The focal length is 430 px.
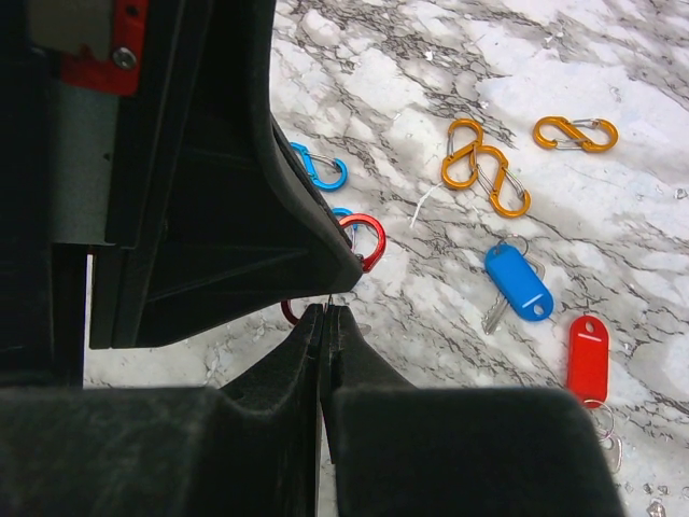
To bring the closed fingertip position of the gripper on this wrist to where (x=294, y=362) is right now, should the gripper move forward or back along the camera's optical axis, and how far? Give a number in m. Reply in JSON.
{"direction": "back", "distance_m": 0.058}

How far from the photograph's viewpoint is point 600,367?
0.221 m

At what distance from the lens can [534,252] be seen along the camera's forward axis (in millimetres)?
248

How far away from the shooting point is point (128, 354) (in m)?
0.242

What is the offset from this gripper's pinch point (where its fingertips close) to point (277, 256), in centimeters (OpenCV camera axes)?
(-1.3, -1.9, -3.0)

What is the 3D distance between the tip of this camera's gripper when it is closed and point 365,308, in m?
0.096

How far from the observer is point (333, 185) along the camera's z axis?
26.4 centimetres

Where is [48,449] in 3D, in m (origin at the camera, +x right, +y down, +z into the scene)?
(-0.022, 0.014, 0.031)

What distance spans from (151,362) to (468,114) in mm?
251

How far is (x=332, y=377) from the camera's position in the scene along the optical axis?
0.084 m

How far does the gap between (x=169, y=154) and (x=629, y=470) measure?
0.252 meters

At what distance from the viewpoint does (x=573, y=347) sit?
0.737 feet

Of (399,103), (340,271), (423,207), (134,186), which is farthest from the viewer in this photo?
(399,103)

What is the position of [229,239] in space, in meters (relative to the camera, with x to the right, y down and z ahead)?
(-0.030, -0.005, 0.107)

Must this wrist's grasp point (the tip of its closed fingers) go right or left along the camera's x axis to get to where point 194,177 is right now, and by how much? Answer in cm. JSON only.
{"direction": "left", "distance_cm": 2.4}

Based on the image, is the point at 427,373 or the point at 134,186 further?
the point at 427,373

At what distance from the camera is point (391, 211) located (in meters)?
0.262

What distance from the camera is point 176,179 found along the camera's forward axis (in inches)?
3.30

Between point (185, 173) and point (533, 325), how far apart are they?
0.688 feet

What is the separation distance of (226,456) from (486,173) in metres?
0.261

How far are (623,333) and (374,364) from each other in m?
0.204

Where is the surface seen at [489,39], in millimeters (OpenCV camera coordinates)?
(103, -159, 302)

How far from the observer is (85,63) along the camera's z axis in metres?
0.046

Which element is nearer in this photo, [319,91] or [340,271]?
[340,271]

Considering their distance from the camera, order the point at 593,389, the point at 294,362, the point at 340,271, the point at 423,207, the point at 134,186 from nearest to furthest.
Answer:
the point at 134,186, the point at 294,362, the point at 340,271, the point at 593,389, the point at 423,207

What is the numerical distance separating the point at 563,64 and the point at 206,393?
0.338 meters

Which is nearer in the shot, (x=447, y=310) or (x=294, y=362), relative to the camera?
(x=294, y=362)
